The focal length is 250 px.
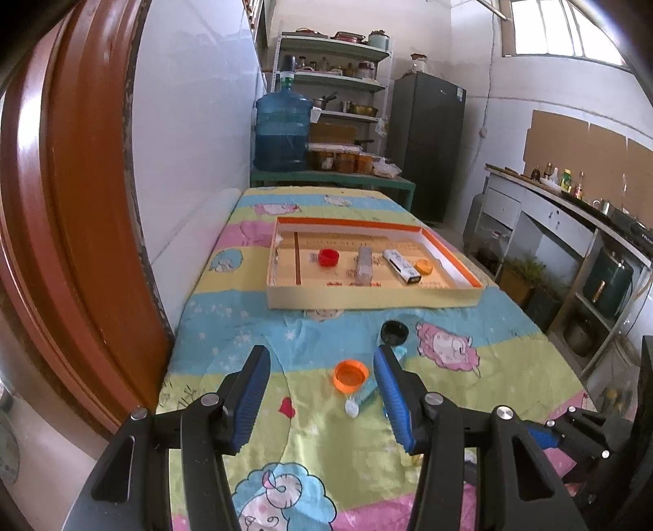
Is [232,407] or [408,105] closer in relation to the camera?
[232,407]

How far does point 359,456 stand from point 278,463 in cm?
5.9

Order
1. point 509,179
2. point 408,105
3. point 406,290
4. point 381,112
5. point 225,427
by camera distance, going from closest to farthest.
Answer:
point 225,427 < point 406,290 < point 509,179 < point 408,105 < point 381,112

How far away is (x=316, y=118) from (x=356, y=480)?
1609mm

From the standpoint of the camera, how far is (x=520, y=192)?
1005 millimetres

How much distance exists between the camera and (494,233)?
4.508ft

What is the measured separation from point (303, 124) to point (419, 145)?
4.456 ft

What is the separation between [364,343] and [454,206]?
8.275 ft

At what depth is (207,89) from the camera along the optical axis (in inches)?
10.77

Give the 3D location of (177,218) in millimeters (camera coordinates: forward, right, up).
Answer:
(253, -173, 79)

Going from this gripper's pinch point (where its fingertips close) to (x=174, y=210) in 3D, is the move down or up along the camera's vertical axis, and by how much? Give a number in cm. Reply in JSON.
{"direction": "up", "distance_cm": 12.0}

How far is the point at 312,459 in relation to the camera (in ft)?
0.484

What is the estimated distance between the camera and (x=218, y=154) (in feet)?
1.364

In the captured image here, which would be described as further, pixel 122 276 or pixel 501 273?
pixel 501 273

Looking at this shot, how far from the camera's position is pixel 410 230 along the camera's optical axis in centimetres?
49.0

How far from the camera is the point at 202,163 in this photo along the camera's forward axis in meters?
0.326

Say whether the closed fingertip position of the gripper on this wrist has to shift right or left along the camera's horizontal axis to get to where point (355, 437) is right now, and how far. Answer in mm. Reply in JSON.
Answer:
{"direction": "right", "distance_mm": 25}

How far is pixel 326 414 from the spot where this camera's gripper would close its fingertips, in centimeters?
8.6

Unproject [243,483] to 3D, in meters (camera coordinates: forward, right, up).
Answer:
(0.125, -0.054, -0.135)

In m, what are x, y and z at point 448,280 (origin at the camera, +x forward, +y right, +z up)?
(0.378, 0.206, 0.009)

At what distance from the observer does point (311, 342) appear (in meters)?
0.243

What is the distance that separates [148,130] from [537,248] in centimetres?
188.0

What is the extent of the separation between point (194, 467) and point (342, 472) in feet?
0.449

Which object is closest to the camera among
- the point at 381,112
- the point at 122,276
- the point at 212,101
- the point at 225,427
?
the point at 225,427

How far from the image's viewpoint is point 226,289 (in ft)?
0.993

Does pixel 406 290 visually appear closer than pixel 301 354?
No

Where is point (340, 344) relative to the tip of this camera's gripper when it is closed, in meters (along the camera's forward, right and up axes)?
(0.115, 0.018, -0.025)
